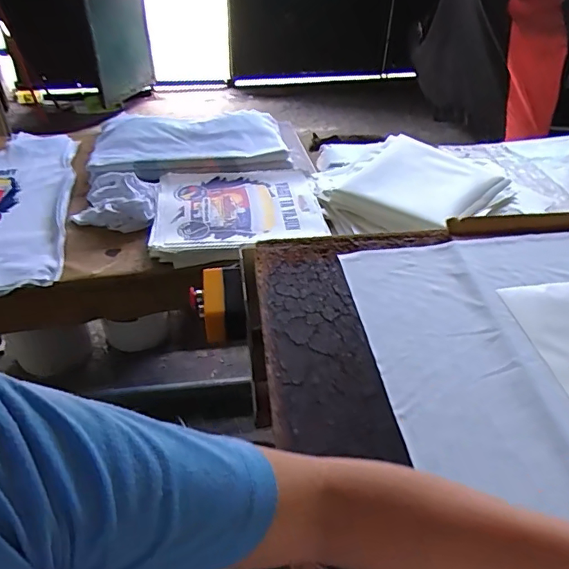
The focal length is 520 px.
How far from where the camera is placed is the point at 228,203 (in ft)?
4.18

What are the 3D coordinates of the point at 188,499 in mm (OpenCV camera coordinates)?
(-45, 101, 241)

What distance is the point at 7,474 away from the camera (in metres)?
0.18

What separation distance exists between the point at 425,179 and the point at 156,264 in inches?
26.58

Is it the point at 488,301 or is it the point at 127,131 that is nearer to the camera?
the point at 488,301

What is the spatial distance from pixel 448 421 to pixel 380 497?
339mm

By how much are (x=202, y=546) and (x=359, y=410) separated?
1.311ft

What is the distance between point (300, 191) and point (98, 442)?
1.14 m

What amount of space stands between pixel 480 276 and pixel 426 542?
0.56 meters

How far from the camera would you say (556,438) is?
597 mm

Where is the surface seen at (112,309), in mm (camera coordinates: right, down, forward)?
(-402, 58, 1201)

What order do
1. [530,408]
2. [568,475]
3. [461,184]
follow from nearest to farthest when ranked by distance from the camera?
1. [568,475]
2. [530,408]
3. [461,184]

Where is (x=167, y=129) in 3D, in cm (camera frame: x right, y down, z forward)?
(-35.5, -46.9, 155.5)

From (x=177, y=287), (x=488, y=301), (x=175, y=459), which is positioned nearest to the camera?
(x=175, y=459)

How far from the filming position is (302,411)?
2.049ft

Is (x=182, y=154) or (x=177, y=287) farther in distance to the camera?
(x=182, y=154)

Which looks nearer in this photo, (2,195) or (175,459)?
(175,459)

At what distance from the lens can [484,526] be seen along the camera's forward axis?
297 mm

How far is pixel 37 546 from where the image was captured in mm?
187

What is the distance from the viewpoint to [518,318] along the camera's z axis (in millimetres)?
739

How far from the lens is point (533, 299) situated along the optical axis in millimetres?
761

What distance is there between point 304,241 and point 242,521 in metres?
0.64

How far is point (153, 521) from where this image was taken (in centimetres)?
22.7
